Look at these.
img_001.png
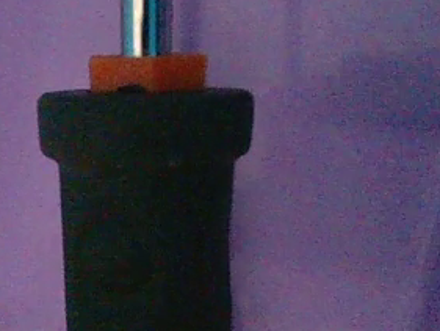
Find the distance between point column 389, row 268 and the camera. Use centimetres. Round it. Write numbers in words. fifteen centimetres
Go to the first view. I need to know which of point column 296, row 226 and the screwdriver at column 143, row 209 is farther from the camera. point column 296, row 226
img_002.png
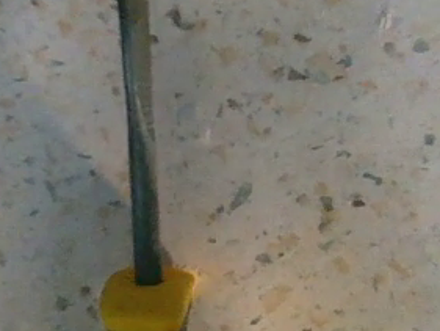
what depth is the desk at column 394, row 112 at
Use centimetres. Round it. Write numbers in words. nine centimetres
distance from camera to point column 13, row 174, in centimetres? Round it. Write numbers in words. nine centimetres
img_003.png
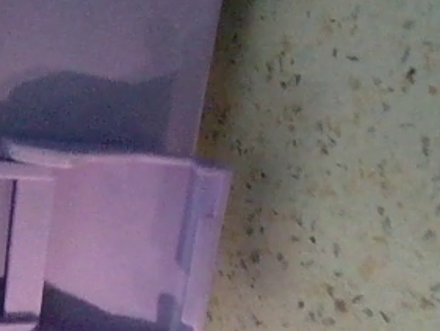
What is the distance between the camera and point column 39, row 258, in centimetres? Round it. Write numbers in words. twelve centimetres
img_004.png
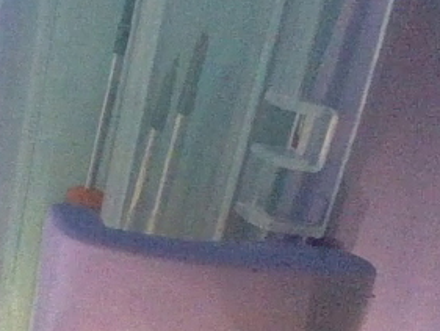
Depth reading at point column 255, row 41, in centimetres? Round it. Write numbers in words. nine centimetres
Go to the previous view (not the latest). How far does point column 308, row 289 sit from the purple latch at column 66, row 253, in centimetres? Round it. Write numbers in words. six centimetres
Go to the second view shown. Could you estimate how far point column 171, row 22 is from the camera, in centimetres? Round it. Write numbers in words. nine centimetres
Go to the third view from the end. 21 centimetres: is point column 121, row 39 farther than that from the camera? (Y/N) N
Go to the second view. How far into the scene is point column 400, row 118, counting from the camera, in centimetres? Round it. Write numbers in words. nine centimetres
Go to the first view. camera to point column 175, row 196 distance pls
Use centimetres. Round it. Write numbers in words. six centimetres
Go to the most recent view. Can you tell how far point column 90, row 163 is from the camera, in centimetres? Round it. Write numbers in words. nine centimetres
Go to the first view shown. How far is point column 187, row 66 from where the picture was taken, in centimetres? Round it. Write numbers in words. seven centimetres
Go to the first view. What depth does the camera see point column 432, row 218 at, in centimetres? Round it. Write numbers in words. fourteen centimetres
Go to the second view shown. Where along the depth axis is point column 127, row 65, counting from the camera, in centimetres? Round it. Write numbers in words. nine centimetres
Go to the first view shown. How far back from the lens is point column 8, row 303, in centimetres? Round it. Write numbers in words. seventeen centimetres
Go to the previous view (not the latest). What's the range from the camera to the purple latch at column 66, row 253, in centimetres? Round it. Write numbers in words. thirteen centimetres
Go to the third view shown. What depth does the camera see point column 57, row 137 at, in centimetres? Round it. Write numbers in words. thirteen centimetres
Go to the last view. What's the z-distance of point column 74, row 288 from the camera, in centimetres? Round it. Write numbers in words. eight centimetres
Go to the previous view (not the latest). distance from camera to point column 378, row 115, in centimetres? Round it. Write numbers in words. thirteen centimetres
